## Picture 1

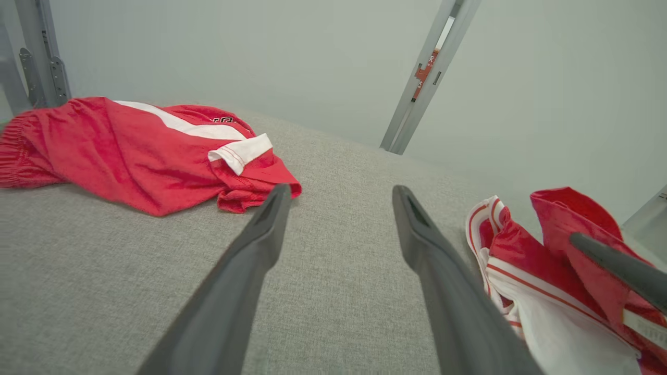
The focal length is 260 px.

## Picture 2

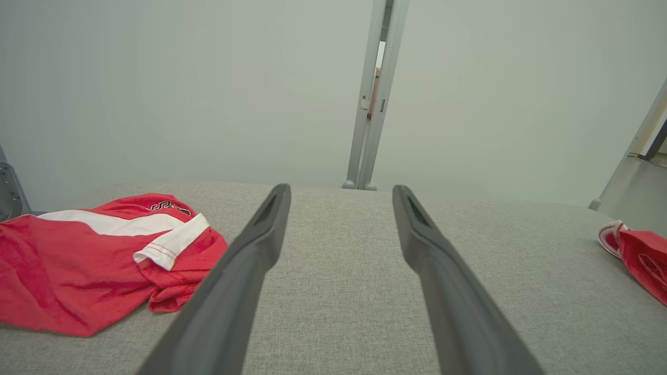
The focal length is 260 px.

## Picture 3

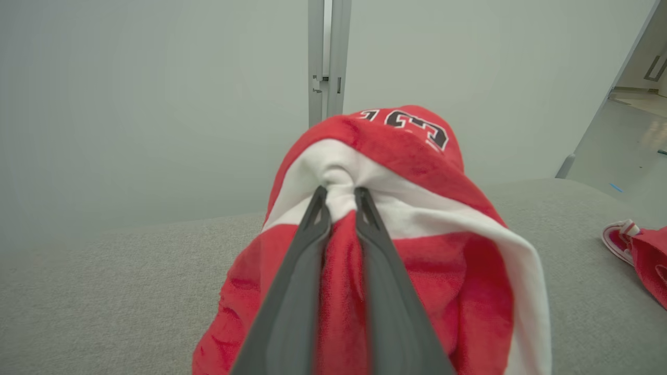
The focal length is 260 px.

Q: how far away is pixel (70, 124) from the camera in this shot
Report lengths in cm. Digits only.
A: 48.6
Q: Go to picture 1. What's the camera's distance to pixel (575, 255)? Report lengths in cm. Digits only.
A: 20.9
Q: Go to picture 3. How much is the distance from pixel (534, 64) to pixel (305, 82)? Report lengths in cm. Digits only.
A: 63.8
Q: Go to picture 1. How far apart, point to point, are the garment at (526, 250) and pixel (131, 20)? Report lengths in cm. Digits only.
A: 95.5
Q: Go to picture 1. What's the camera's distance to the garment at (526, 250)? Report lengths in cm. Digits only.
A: 24.4
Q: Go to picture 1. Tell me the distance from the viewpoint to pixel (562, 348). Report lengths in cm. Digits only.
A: 20.2
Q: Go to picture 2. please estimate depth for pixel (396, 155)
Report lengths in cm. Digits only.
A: 78.8
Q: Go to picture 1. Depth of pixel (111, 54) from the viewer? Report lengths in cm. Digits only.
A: 68.9
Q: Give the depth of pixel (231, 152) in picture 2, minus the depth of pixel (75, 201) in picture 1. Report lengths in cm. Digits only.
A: 53.5
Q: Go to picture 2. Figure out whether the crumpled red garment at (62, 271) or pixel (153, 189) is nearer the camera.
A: crumpled red garment at (62, 271)
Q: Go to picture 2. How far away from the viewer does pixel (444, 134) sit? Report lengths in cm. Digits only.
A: 77.1
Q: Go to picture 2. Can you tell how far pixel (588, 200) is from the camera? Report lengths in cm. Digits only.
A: 95.9
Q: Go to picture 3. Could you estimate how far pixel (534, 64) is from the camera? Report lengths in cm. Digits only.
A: 68.4
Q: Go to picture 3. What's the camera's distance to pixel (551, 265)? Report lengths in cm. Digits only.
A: 30.9
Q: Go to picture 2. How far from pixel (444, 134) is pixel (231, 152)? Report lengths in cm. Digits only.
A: 63.7
